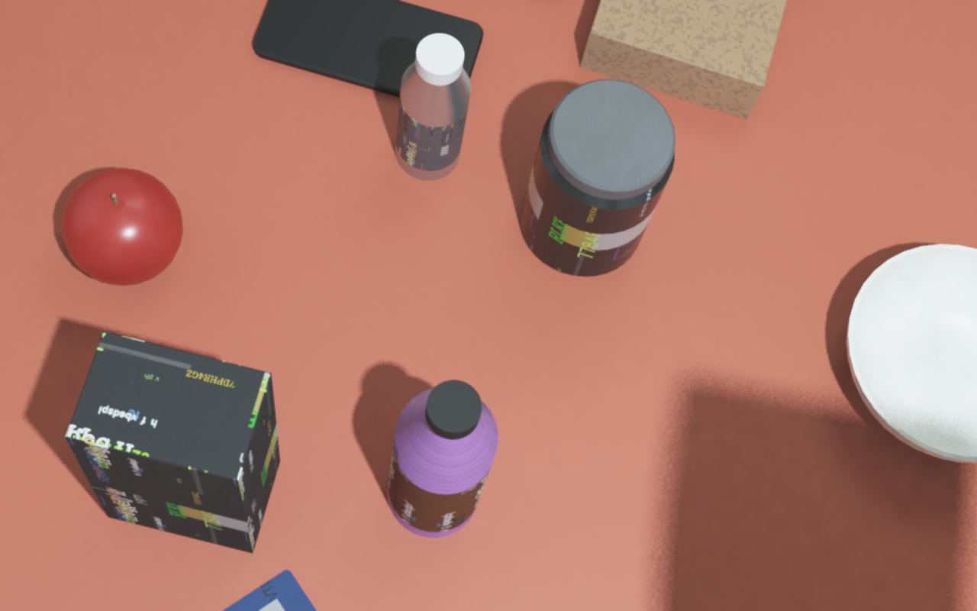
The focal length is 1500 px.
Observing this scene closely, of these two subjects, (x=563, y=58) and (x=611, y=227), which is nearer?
(x=611, y=227)

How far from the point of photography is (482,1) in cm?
111.5

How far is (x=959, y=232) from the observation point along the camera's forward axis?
1081 millimetres

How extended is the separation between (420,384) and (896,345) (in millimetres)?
330

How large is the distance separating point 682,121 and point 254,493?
0.430 meters

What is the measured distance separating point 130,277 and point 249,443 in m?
0.217

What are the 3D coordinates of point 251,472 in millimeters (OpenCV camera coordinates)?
(-131, 92, 832)

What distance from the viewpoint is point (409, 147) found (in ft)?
3.345

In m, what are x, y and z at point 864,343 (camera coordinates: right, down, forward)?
(0.256, 0.026, 1.023)

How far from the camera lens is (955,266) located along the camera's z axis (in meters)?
1.030

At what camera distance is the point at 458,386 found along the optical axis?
0.811 meters

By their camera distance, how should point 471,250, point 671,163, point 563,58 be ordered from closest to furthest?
point 671,163
point 471,250
point 563,58

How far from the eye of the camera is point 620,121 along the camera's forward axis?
0.936m

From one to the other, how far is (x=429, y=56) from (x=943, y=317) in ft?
1.326

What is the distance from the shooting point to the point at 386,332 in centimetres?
100.8

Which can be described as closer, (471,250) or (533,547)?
(533,547)

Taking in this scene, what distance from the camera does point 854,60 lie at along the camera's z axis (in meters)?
1.128
